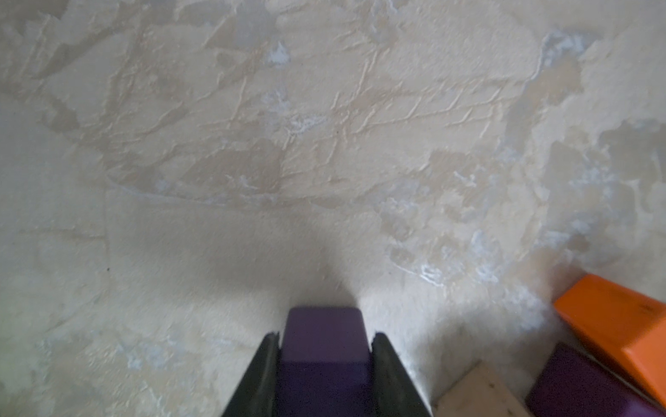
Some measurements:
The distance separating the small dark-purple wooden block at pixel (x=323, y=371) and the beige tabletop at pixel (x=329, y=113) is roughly 8 centimeters.
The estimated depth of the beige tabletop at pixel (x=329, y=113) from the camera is 11 centimeters.
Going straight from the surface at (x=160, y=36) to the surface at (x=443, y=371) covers 17 centimeters.
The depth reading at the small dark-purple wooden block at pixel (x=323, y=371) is 8 centimeters.
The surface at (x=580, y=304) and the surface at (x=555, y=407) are 4 centimeters apart.
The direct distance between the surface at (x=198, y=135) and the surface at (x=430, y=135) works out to 9 centimeters.
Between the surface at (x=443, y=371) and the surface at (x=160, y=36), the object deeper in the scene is the surface at (x=443, y=371).
